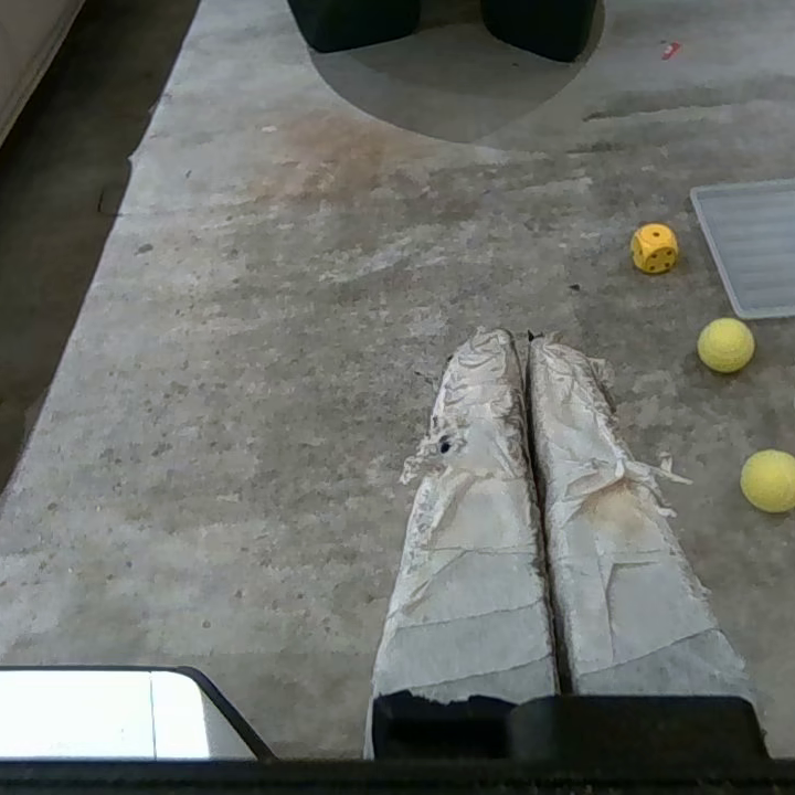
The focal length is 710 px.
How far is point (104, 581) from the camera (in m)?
0.797
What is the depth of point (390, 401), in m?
0.915
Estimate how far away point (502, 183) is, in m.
1.159
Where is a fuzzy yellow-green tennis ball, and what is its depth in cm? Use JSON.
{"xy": [773, 473], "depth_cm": 74.6}
